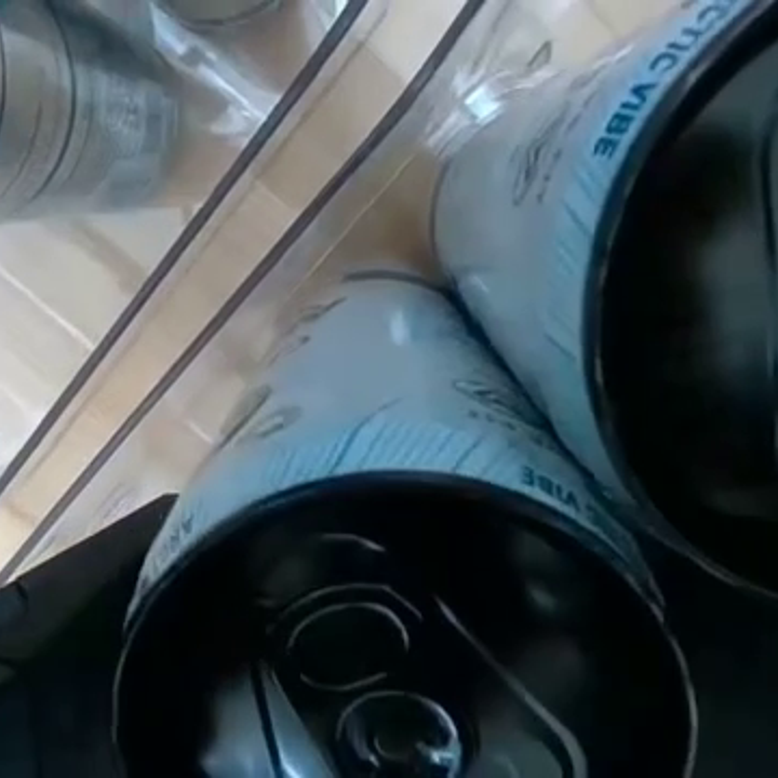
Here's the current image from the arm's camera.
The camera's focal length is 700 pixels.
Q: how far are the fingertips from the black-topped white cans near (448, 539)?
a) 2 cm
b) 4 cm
b) 4 cm
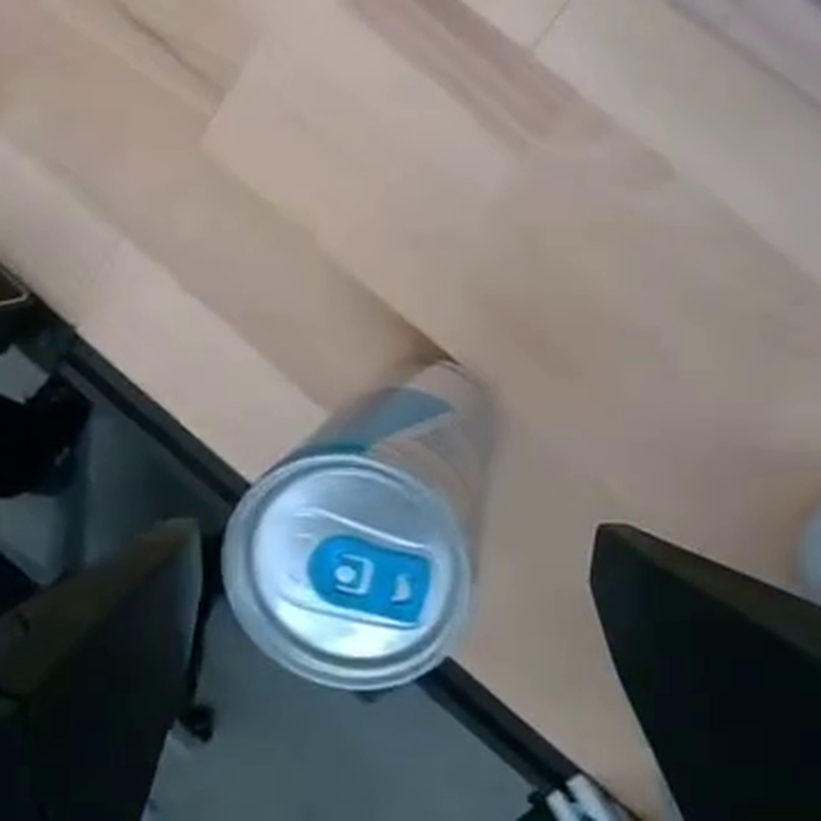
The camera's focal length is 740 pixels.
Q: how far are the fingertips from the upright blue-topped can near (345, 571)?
5 cm
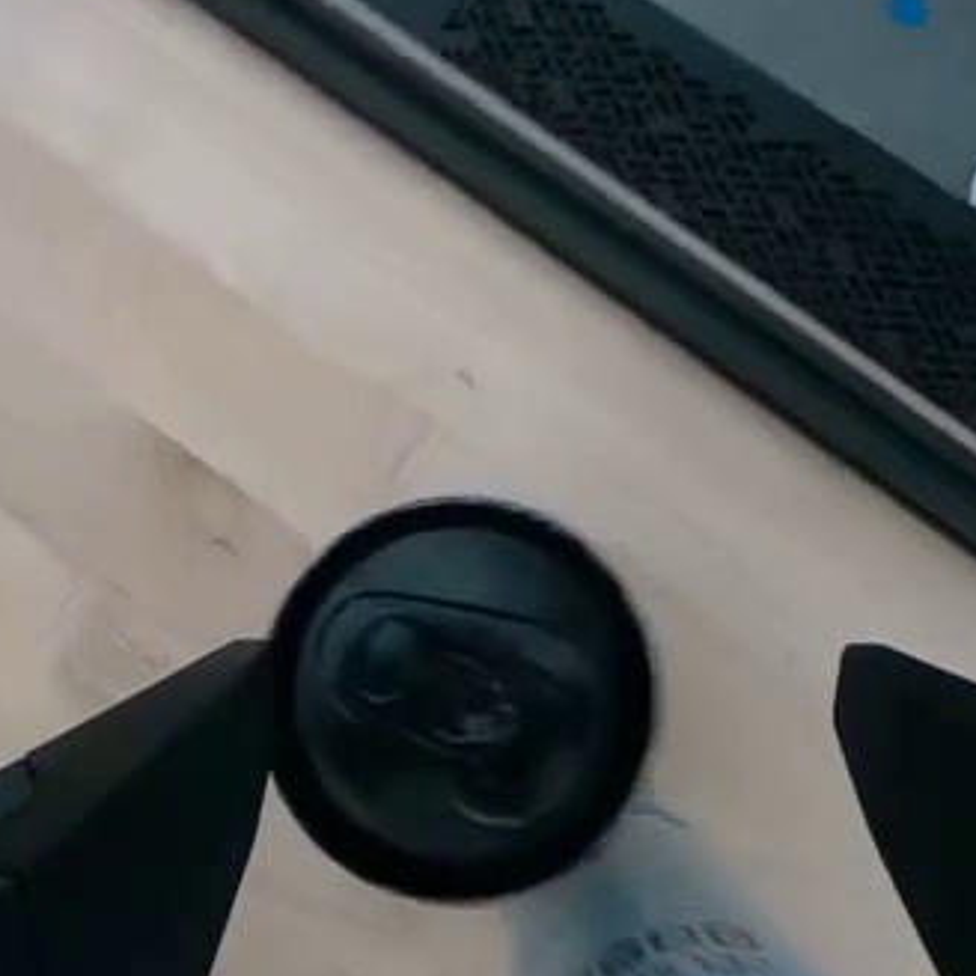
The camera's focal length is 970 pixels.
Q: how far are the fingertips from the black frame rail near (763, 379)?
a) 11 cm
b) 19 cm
b) 19 cm
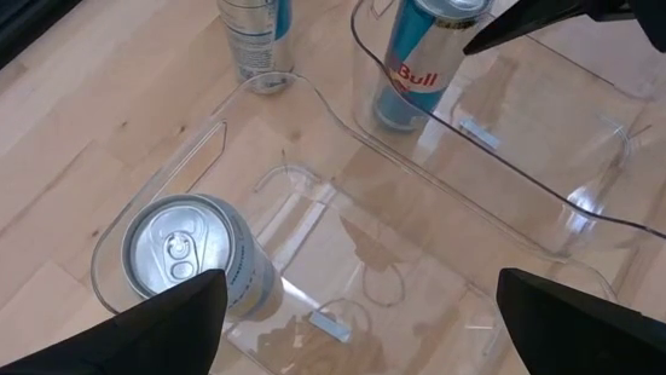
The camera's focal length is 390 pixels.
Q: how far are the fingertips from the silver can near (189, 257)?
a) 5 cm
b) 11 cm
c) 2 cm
b) 11 cm
